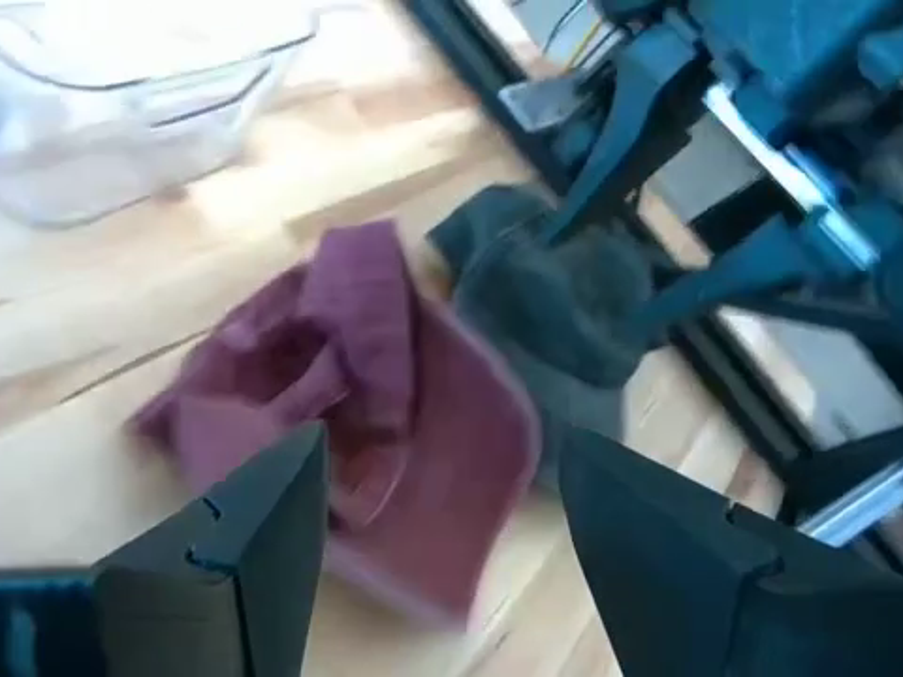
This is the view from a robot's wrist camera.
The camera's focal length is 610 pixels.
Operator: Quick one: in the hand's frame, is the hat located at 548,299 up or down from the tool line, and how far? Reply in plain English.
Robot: The TCP, moving up or down in the end effector's frame to center on the hat located at 548,299, needs to go 5 cm down.
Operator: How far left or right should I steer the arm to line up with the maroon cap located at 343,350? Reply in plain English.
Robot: 4 cm to the left to line up with the maroon cap located at 343,350.
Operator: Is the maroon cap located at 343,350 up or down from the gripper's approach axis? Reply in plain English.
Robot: In gripper coordinates, pointing straight at the maroon cap located at 343,350 requires the gripper to move down.
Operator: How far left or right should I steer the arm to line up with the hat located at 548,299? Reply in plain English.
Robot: 9 cm to the right to line up with the hat located at 548,299.
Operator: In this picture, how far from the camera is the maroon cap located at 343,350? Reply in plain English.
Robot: About 32 cm from the camera.
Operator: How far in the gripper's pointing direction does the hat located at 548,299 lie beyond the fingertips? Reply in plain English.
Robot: 28 cm ahead.
